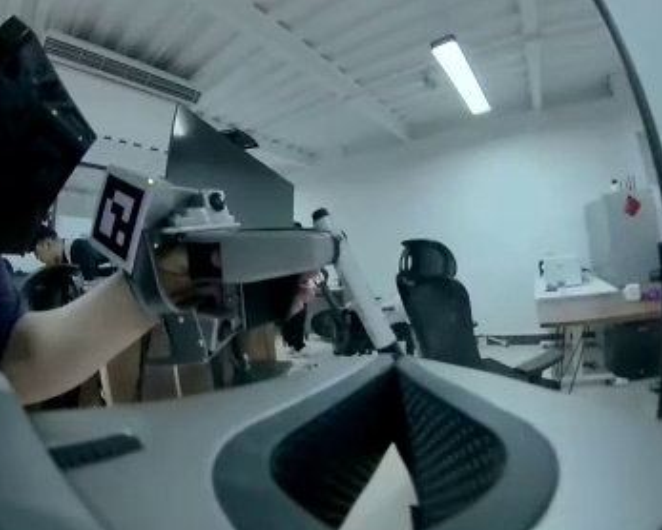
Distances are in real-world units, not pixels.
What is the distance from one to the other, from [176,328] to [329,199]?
427.1 cm

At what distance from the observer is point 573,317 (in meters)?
1.200

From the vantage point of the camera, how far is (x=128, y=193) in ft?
0.639

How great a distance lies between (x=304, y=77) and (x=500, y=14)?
185.9 centimetres

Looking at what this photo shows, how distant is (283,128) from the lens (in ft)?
11.734

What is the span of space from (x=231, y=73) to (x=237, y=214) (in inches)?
76.61

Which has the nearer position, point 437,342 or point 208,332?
point 208,332

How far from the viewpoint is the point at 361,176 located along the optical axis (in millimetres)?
3984

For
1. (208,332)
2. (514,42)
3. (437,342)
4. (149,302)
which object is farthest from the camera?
(514,42)

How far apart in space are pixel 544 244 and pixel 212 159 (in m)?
3.082

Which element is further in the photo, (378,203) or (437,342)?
(378,203)

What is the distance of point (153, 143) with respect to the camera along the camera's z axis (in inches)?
151.40

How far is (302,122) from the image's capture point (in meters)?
3.432

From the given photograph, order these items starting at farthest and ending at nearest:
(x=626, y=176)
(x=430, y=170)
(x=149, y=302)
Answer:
(x=430, y=170) → (x=626, y=176) → (x=149, y=302)

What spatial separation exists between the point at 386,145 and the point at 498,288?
7.920ft

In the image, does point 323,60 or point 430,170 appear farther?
point 430,170

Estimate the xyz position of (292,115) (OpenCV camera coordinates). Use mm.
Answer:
(-516, -1763, 3187)

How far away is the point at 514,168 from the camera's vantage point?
2.650m

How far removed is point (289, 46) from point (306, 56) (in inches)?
7.37

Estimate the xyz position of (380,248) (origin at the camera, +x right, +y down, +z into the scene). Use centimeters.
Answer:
(65.3, -20.8, 379.9)

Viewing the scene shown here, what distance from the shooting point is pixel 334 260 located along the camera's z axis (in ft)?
0.663

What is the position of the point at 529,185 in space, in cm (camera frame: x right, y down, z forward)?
(214.6, -81.0, 256.0)

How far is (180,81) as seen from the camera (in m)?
2.149
